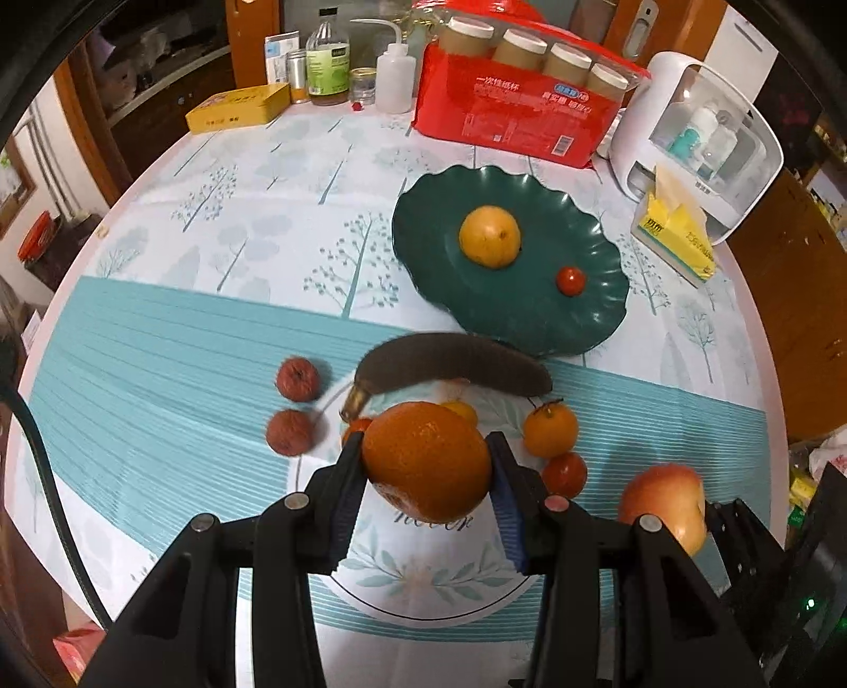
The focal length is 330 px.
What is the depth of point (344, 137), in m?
0.371
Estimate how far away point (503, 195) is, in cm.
32.8
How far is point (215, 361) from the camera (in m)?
0.223
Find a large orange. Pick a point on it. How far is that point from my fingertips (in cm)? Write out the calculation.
Where the fingertips would meet: pixel (420, 444), depth ≈ 13.1 cm
Large orange: pixel (424, 457), depth ≈ 9.2 cm
Ahead = object depth - fingertip depth = 9.2 - 13.1 = -3.9 cm
Right of the fingertips ≈ 0.1 cm
Down from the fingertips ≈ -0.6 cm
Distance = √(ahead² + right² + down²) = √((-3.9)² + 0.1² + (-0.6)²) = 3.9 cm
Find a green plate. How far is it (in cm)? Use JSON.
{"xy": [516, 304], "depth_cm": 27.1}
